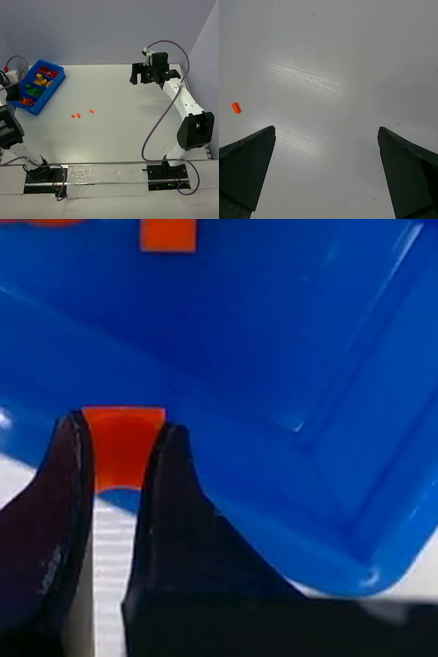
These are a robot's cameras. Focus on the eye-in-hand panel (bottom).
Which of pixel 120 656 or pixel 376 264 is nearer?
pixel 120 656

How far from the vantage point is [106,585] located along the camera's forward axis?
0.271 feet

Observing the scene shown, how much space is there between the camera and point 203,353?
0.252m

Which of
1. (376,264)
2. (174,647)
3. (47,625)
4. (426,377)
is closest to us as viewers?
(174,647)

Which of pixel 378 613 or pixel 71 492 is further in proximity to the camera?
pixel 71 492

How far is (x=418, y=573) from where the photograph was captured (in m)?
0.299

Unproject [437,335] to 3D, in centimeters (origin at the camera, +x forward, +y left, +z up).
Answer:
(20.9, -5.7, 2.7)

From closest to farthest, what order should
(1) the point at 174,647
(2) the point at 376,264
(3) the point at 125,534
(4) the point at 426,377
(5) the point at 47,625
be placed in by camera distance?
1. (1) the point at 174,647
2. (5) the point at 47,625
3. (3) the point at 125,534
4. (4) the point at 426,377
5. (2) the point at 376,264

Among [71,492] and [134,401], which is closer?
[71,492]

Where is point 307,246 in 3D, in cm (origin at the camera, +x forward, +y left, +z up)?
(24.2, -2.7, 5.9)

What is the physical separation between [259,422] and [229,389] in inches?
0.56

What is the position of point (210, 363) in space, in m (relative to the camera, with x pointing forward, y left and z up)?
(0.254, 0.003, 0.024)

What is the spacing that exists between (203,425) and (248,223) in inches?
2.53

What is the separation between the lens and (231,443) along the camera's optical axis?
0.731 feet

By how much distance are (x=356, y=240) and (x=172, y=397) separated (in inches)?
2.96

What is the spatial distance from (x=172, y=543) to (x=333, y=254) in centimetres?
17.3

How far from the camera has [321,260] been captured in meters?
0.244

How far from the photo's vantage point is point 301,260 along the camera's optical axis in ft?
0.799

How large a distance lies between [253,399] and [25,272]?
0.274 ft

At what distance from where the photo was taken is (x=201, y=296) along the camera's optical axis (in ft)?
0.803

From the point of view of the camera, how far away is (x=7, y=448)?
17.2cm

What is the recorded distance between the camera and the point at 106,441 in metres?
0.133

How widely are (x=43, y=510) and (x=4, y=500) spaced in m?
0.178
